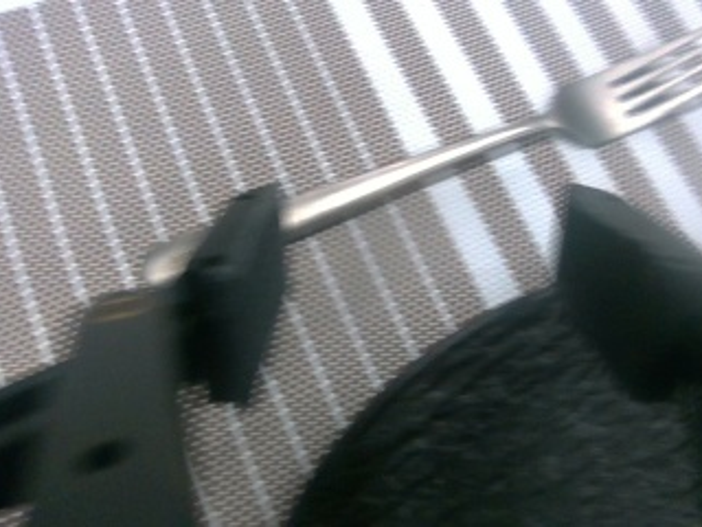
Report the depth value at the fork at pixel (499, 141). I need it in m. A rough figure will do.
About 0.15m from the camera.

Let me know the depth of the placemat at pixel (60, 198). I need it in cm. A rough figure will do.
Estimated at 14cm.

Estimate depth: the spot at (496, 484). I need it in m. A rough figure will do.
Close to 0.11m.

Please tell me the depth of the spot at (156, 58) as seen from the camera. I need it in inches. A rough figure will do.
It's 6in away.

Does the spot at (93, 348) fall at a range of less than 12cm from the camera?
yes

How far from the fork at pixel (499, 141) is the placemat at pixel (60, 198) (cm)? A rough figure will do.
Close to 13cm.

